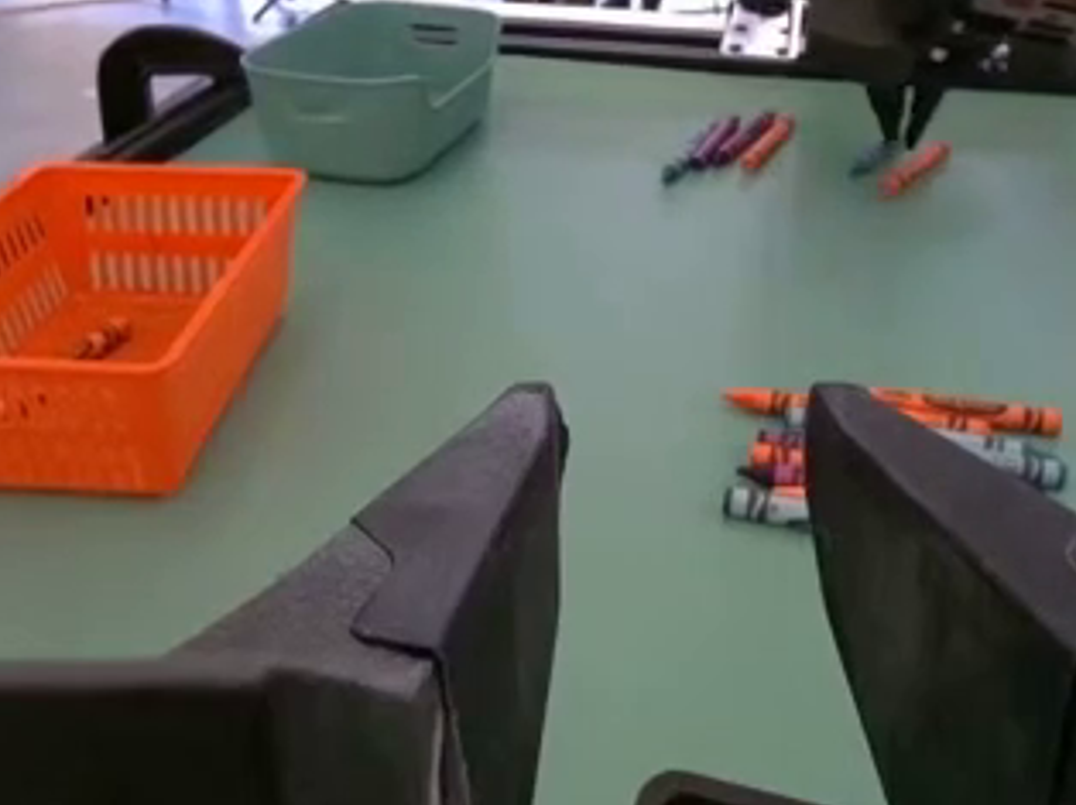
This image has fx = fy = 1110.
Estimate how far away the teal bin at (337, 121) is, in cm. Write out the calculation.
Physical size ≈ 13.4 cm
Edges: (255, 90), (488, 90)
Size in the image = 488 - 255 = 233 px
Distance = focal length × physical size / size in the image = 1110 × 13.4 / 233 = 63.8 cm
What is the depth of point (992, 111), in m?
0.721
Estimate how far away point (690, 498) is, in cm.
36.5
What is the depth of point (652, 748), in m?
0.274
